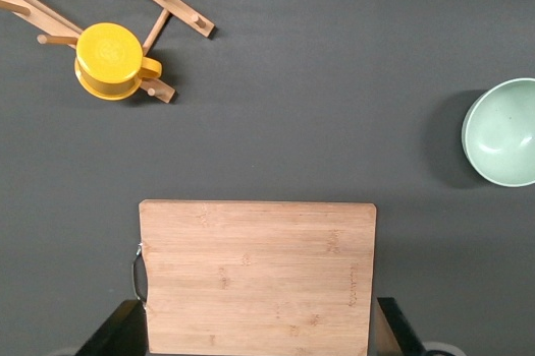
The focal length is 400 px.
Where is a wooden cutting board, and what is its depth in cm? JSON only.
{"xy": [253, 278], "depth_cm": 56.9}
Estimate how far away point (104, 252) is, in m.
0.578
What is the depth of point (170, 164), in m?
0.551
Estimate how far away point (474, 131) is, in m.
0.529
